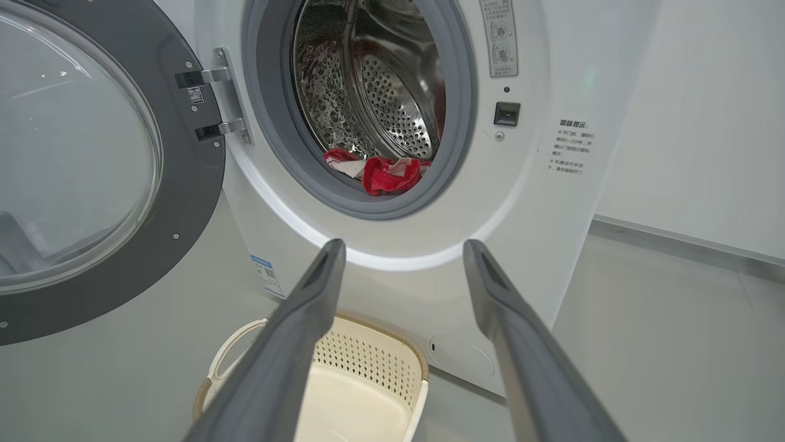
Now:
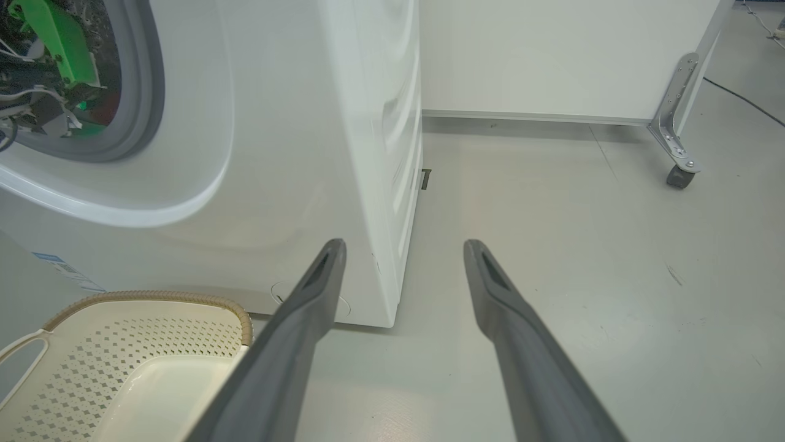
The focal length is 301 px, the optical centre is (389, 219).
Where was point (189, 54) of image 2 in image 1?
[483, 179]
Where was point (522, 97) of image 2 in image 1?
[661, 216]
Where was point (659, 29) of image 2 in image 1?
out of view
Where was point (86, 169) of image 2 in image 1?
[346, 218]
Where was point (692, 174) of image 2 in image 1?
out of view
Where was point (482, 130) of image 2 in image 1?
[611, 236]
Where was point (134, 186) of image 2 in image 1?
[375, 237]
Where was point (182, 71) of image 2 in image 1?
[471, 186]
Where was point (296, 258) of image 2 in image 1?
[477, 319]
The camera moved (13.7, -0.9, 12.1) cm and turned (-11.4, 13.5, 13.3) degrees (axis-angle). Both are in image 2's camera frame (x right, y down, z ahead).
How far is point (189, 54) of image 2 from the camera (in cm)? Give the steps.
Match in image 1: (483, 179)
Lens distortion: small
Without the rotation = (483, 179) rotated by (11.4, -13.5, -13.3) degrees = (394, 106)
Shift in x = 394 - 189 = 205 px
Pixels from centre = 394 - 389 = 5 px
Depth = (focal length × move right - pixels from centre × move ahead) / shift = (301 × 13.7 - 5 × 12.1) / 205 = (4123.7 - 60.5) / 205 = 4063.2 / 205 = 19.8 cm
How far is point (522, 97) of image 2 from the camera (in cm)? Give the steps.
Match in image 1: (661, 216)
Lens distortion: too large to triangulate
Estimated depth ≈ 69.7 cm
